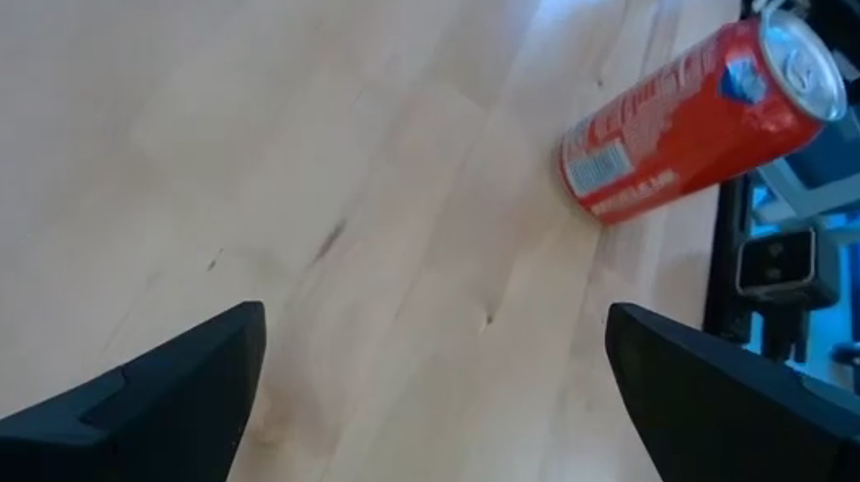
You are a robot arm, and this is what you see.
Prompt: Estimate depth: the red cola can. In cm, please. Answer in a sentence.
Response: By my estimate, the red cola can is 22.1 cm from the camera.

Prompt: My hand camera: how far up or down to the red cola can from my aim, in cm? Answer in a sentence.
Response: In the eye-in-hand camera, the up/down gap between the gripper's aim and the red cola can is 3.0 cm up.

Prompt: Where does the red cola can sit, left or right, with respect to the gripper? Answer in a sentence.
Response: From the hand's current position, the red cola can is to the right.

